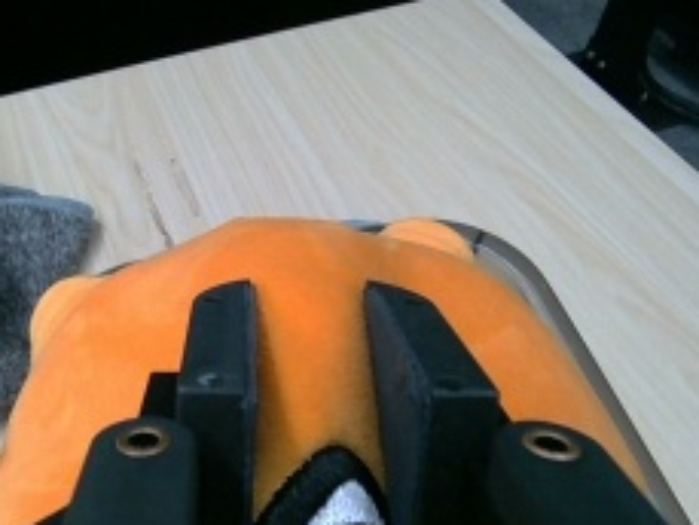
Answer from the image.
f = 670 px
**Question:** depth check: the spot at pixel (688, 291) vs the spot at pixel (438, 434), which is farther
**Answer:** the spot at pixel (688, 291)

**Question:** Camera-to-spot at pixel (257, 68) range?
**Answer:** 508 millimetres

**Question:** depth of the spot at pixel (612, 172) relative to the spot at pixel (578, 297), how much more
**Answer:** 71 millimetres

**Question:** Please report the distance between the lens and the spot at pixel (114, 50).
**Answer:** 1119 millimetres

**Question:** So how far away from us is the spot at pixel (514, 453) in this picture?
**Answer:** 70 millimetres

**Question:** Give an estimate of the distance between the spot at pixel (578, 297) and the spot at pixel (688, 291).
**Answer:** 62 millimetres

